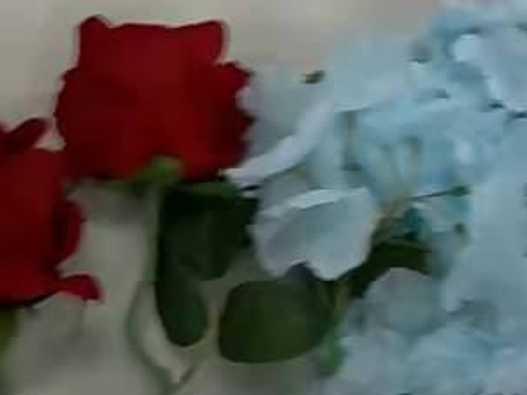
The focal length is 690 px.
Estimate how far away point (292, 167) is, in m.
0.26
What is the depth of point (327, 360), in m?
0.30
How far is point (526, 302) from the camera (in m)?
0.29
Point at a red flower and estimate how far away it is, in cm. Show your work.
Pixel: (123, 99)
Opposite edges: (58, 98), (236, 98)
Apparent size = 236 − 58 = 178 px
Actual size ≈ 7.1 cm
Depth = focal length × actual size ÷ apparent size = 690 × 7.1 ÷ 178 = 27.5 cm
